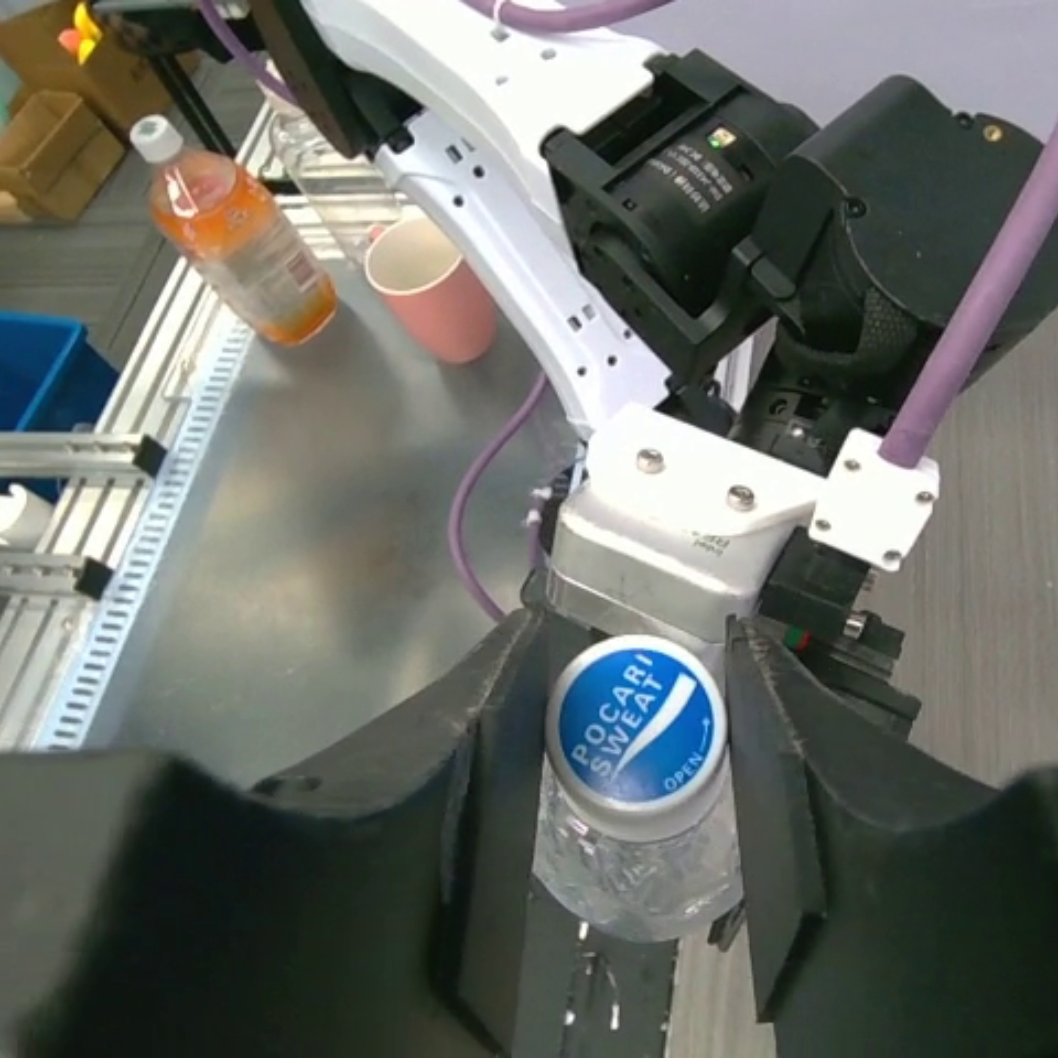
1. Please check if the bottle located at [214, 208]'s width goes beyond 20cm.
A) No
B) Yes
A)
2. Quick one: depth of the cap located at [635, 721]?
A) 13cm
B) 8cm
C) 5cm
A)
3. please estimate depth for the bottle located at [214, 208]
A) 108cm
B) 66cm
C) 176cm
B)
